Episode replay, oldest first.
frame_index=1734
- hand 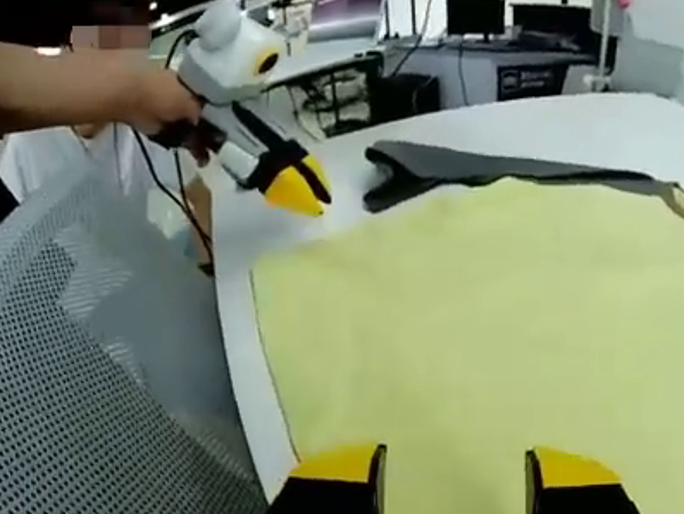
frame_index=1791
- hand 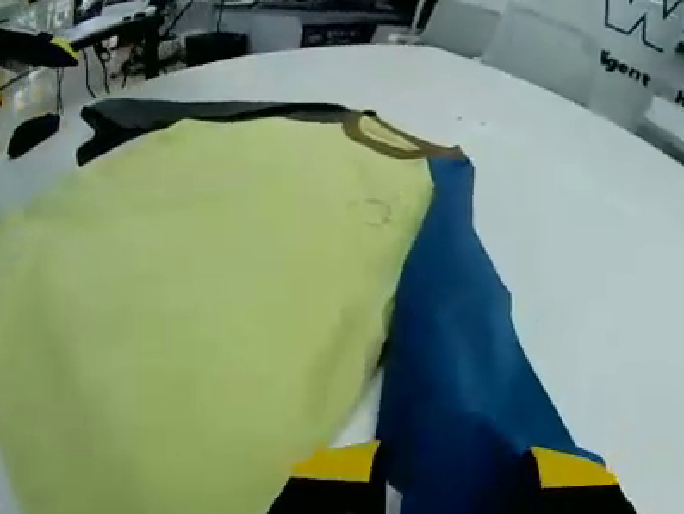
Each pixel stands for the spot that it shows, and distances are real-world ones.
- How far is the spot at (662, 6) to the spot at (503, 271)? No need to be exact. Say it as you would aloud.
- two thousand six hundred fifty-four millimetres
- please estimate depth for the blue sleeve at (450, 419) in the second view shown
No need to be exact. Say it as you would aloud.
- one hundred twenty-three millimetres
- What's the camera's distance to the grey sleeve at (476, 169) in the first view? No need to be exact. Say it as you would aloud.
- three hundred sixty-eight millimetres
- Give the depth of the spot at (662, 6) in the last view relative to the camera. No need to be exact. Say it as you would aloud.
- one thousand two hundred twenty-three millimetres
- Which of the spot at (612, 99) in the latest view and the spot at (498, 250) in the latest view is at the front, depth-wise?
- the spot at (498, 250) in the latest view
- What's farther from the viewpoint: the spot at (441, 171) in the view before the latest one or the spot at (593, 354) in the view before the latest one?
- the spot at (441, 171) in the view before the latest one
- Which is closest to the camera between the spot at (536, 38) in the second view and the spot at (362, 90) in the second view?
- the spot at (362, 90) in the second view
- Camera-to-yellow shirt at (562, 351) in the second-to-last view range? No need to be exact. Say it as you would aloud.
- one hundred sixty-nine millimetres
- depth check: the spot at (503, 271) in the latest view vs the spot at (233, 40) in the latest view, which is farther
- the spot at (233, 40) in the latest view
